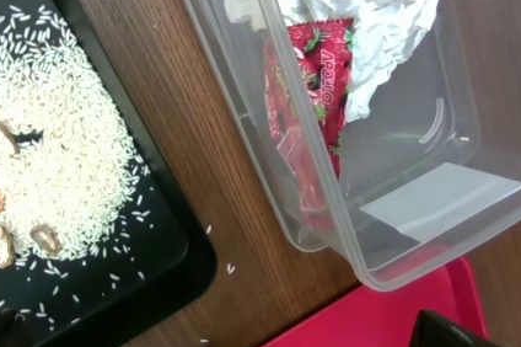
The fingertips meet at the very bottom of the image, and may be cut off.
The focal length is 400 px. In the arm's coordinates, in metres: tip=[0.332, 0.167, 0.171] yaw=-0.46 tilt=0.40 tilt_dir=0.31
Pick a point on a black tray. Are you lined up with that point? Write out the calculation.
Black tray: pixel (172, 251)
Spot straight below the gripper: (141, 192)
Error right in the picture: about 0.020 m
Error up in the picture: about -0.043 m
Picture right, in the arm's axes = (cos(yaw), sin(yaw)) = (cos(-0.46), sin(-0.46)) = (0.896, -0.444)
Picture up, in the arm's axes = (-sin(yaw), cos(yaw)) = (0.444, 0.896)
Move = error right * picture right + error up * picture up = 0.020 * (0.896, -0.444) + (-0.043) * (0.444, 0.896) = (-0.001, -0.047) m
New position = tip + move = (0.332, 0.167) + (-0.001, -0.047) = (0.331, 0.120) m
Length of the move = sqrt((-0.001)^2 + (-0.047)^2) = 0.047 m
Lined up (within 0.02 m)? 0.047 >= 0.02, so no
